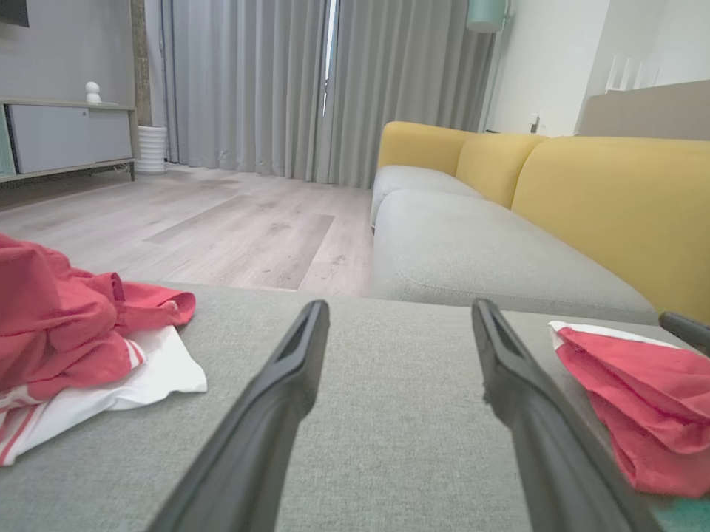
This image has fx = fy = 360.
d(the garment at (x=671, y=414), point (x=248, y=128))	3.9 metres
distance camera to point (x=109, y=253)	1.5 metres
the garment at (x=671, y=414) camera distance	0.2 metres
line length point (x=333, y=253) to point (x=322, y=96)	2.3 metres
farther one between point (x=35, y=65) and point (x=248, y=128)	Point (x=248, y=128)
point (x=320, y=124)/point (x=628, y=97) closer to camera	Point (x=628, y=97)
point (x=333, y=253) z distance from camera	1.7 metres
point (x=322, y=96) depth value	3.5 metres
